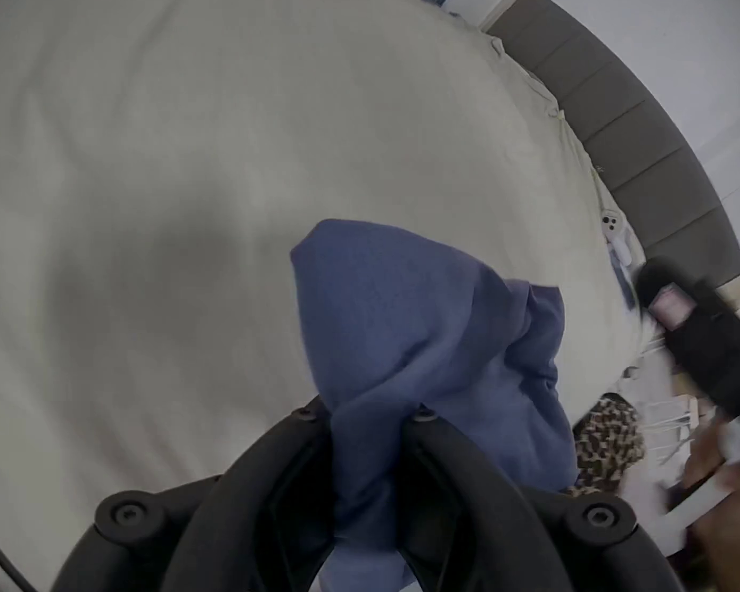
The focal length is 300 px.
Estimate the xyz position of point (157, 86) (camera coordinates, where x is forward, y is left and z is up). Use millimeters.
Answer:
(151, 162, 153)

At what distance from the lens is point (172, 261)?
0.140 m

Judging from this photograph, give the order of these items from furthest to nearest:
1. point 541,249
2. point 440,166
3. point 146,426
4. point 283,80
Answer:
point 541,249, point 440,166, point 283,80, point 146,426

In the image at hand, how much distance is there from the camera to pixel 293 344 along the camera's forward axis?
164mm

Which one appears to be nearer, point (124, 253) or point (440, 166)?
point (124, 253)

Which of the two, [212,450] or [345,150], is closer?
[212,450]

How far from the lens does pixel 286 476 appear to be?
65 mm

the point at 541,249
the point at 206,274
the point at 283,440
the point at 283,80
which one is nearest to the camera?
the point at 283,440

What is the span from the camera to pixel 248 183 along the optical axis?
175 millimetres

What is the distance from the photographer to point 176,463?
11.6 cm

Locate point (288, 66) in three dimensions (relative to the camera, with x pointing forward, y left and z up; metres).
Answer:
(0.222, 0.078, 0.216)

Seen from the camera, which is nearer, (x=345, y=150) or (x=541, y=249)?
(x=345, y=150)

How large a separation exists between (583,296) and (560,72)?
735 mm

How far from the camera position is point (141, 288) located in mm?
128

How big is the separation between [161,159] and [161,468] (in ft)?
0.583

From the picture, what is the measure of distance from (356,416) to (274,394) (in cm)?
7.6

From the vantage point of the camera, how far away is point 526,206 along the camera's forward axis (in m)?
0.358

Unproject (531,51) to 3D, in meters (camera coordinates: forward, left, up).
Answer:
(0.656, -0.528, 0.769)

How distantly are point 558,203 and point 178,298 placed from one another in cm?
52.5

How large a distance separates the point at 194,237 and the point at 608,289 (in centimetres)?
60.0

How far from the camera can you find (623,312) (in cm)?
44.8

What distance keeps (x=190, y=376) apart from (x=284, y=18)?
0.385m

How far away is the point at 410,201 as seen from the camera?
24.4cm
